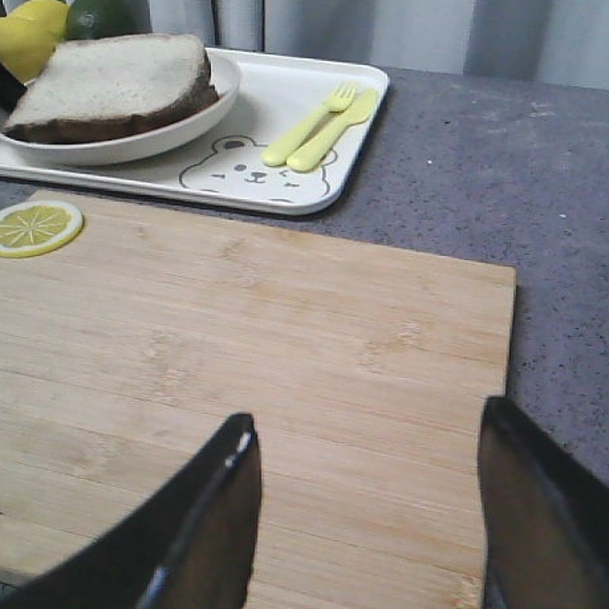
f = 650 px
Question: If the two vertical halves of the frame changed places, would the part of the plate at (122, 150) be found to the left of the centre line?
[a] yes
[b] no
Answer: [b] no

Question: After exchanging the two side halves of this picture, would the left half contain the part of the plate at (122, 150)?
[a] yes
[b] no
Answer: [b] no

